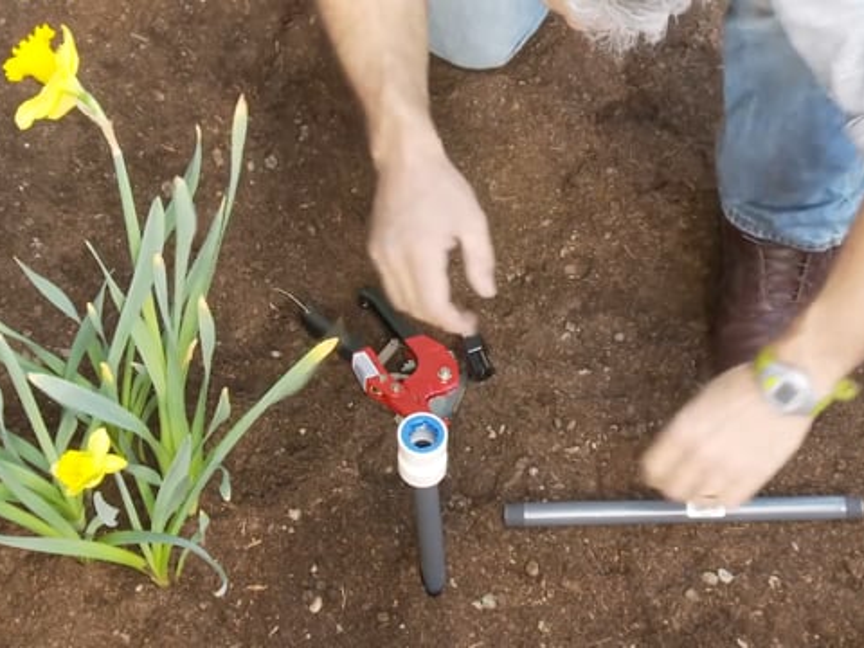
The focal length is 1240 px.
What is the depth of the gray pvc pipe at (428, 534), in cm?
131.2
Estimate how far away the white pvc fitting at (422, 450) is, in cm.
110.1
